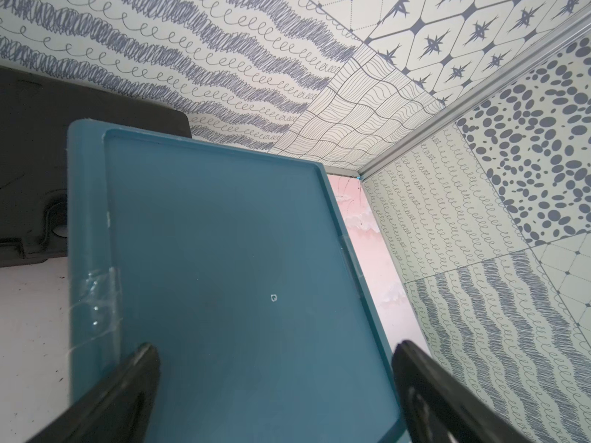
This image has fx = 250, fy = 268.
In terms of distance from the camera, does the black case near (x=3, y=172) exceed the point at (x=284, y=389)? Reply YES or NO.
YES

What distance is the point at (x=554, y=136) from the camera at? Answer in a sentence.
The estimated depth of the point at (x=554, y=136) from the camera is 54.3 cm.

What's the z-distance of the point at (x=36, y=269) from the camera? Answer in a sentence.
The z-distance from the camera to the point at (x=36, y=269) is 23.6 cm.

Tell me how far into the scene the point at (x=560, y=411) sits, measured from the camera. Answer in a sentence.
The depth of the point at (x=560, y=411) is 55.0 cm.

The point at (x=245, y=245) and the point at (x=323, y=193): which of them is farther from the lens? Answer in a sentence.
Of the pair the point at (x=245, y=245) and the point at (x=323, y=193), the one farther out is the point at (x=323, y=193).

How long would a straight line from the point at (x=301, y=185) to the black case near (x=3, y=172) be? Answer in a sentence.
From the point at (x=301, y=185) to the black case near (x=3, y=172) it is 26.7 cm.

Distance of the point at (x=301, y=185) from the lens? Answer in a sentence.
The camera is separated from the point at (x=301, y=185) by 20.8 cm.

